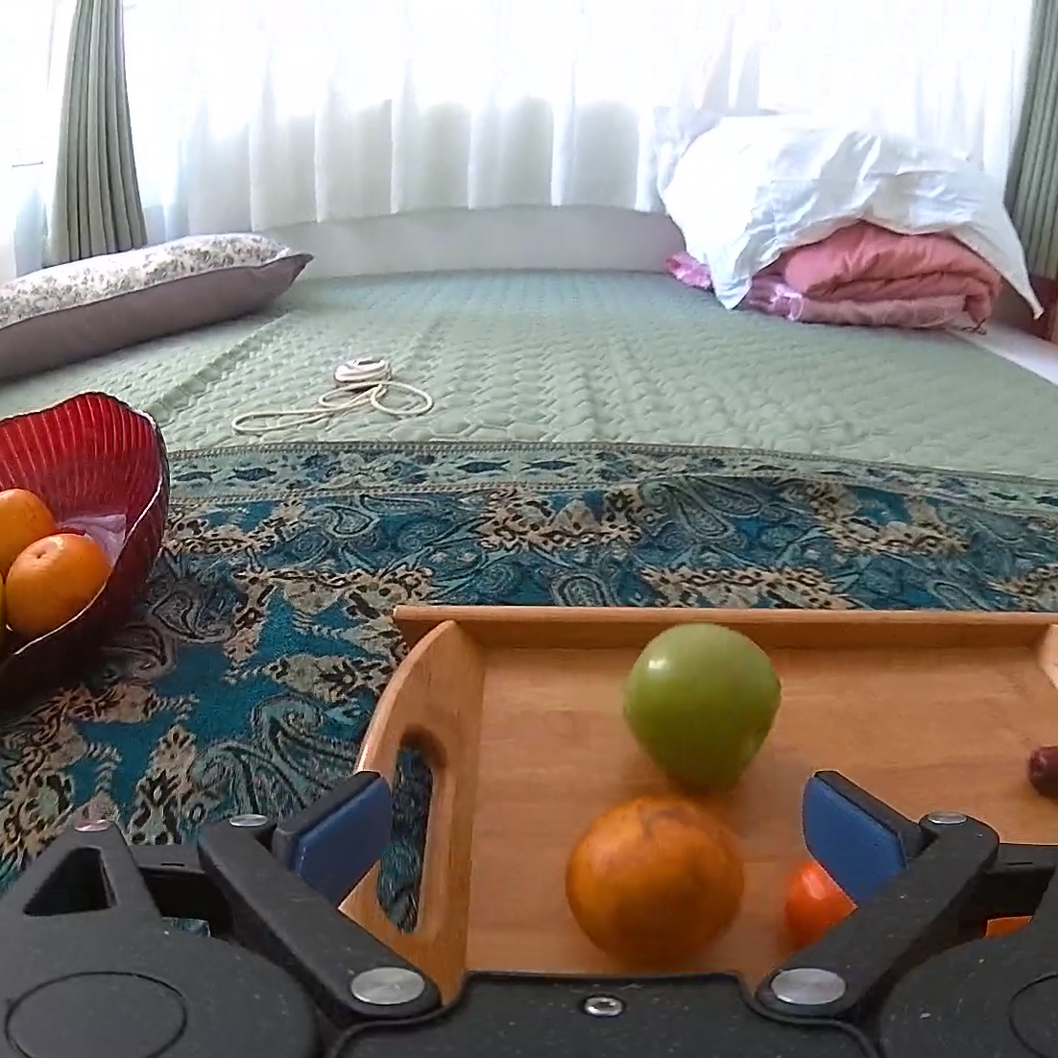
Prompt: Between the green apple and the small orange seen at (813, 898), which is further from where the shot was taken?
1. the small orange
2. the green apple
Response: 2

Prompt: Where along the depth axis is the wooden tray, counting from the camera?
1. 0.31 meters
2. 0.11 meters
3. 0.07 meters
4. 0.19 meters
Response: 1

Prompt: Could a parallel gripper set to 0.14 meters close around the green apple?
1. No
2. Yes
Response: 2

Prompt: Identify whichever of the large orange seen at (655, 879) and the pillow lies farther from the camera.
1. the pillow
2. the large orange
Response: 1

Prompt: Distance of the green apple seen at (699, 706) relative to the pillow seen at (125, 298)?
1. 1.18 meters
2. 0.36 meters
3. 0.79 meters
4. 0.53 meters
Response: 1

